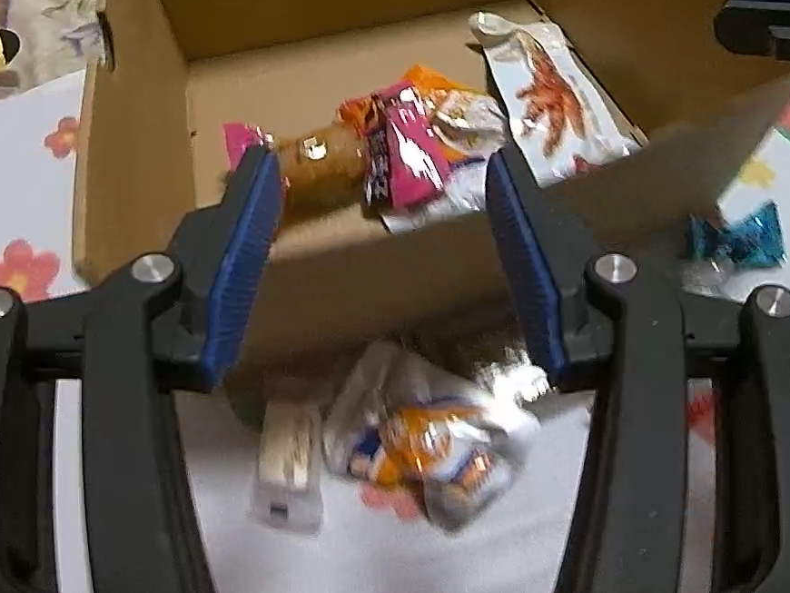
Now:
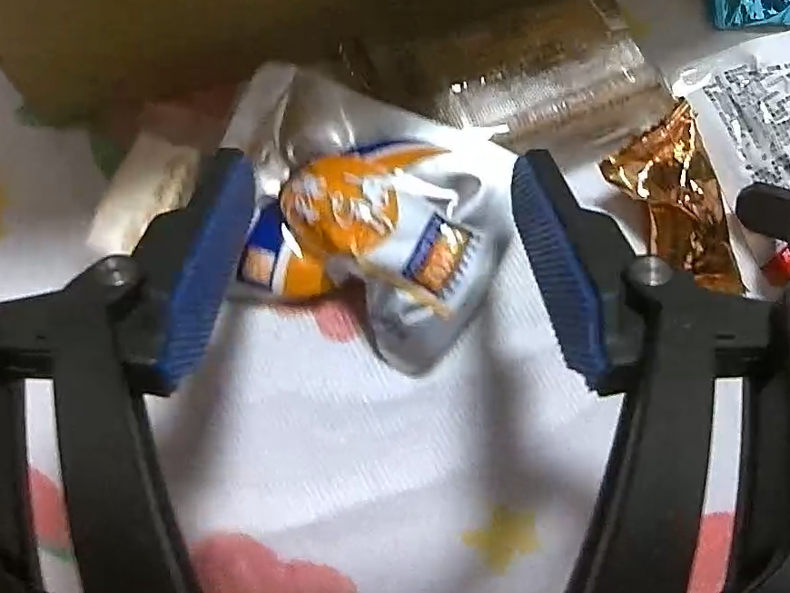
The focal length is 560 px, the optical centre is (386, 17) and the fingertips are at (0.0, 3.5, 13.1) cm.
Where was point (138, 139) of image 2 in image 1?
[274, 406]
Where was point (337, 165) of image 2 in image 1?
[415, 412]
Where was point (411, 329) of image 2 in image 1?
[450, 511]
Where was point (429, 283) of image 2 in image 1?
[464, 487]
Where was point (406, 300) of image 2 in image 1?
[449, 495]
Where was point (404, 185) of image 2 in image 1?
[456, 430]
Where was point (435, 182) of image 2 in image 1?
[476, 427]
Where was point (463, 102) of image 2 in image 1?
[496, 374]
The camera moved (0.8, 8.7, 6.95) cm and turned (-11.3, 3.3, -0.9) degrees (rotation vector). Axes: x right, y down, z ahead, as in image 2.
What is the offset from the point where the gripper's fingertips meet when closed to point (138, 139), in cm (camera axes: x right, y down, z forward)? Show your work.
Match in image 1: (274, 406)
Lens distortion: too large to triangulate
Depth ≈ 14.3 cm
Right of the camera ≈ -6.9 cm
Down from the camera ≈ 3.4 cm
Offset = (right, down, depth) - fingertips = (-6.9, 3.4, 14.3) - (0.0, 3.5, 13.1) = (-6.9, -0.1, 1.2) cm
Between the fingers? no
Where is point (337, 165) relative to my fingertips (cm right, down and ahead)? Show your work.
Match in image 1: (415, 412)
Lens distortion: too large to triangulate
Depth ≈ 13.2 cm
Right of the camera = (x - centre x) × depth / focal length = (337 - 386) × 13.2 / 560 = -1.2 cm
Down from the camera = (y - centre y) × depth / focal length = (165 - 17) × 13.2 / 560 = 3.5 cm
Offset = (right, down, depth) - fingertips = (-1.2, 3.5, 13.2) - (0.0, 3.5, 13.1) = (-1.2, 0.0, 0.1) cm
Between the fingers? yes
